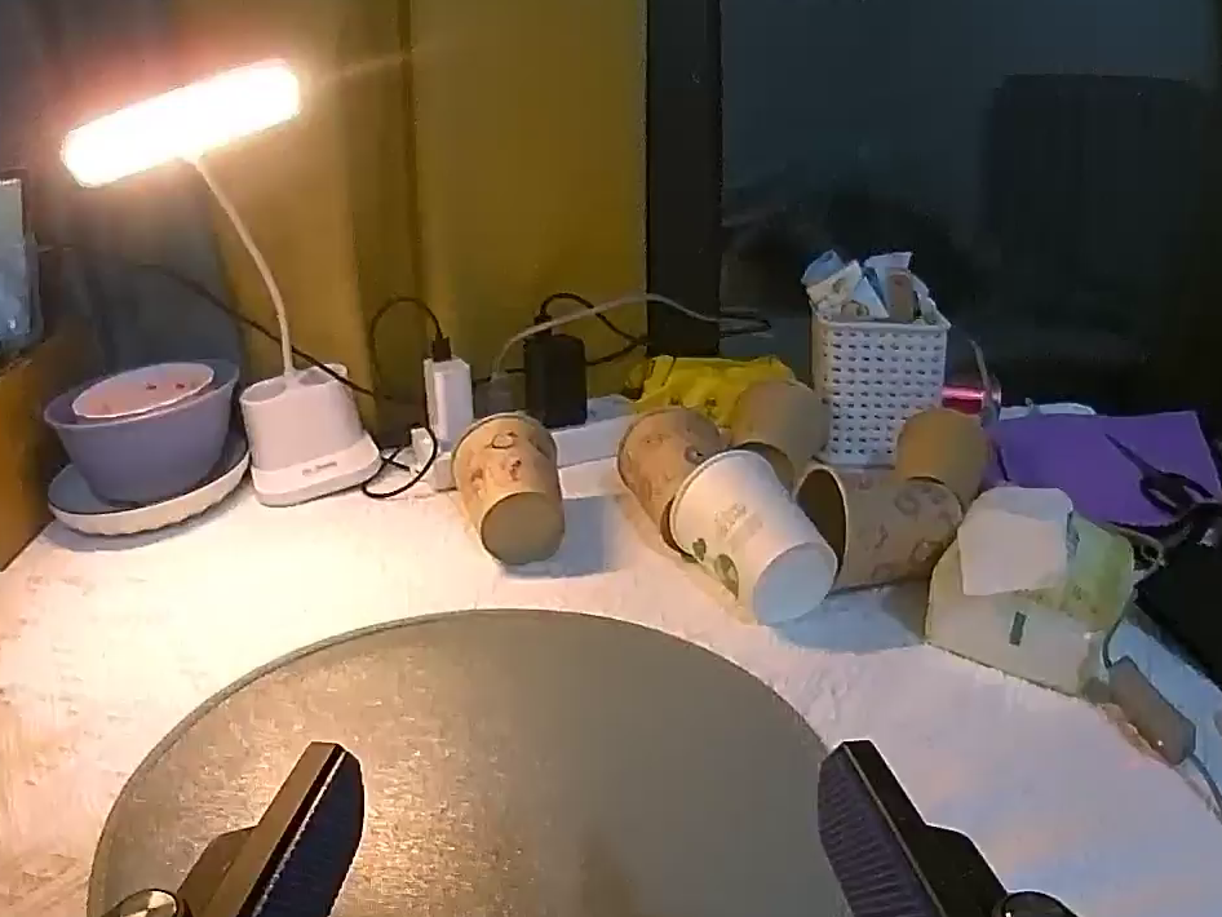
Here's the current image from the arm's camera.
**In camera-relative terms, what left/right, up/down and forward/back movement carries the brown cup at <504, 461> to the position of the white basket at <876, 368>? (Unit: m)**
0.267 to the right, 0.080 up and 0.074 forward

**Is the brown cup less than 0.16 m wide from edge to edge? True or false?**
true

